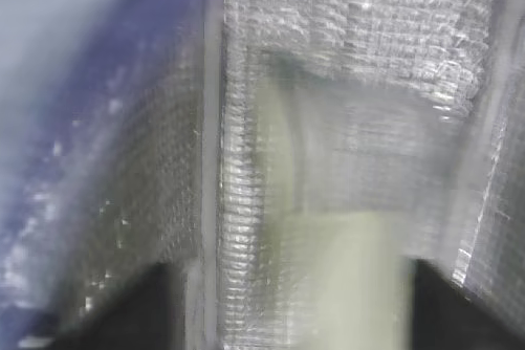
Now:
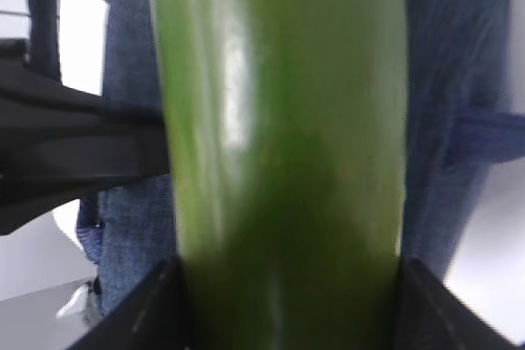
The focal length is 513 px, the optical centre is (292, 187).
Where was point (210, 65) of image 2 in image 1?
moved
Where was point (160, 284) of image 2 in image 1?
on the gripper
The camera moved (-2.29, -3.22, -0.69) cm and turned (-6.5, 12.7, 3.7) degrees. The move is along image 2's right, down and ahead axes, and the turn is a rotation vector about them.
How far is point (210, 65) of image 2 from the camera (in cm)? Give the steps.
In image 1: it moved, so can't triangulate
Depth by eye ≈ 8.5 cm
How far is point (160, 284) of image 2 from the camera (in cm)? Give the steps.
In image 1: it moves with the camera, so can't triangulate
Depth by eye ≈ 10.3 cm
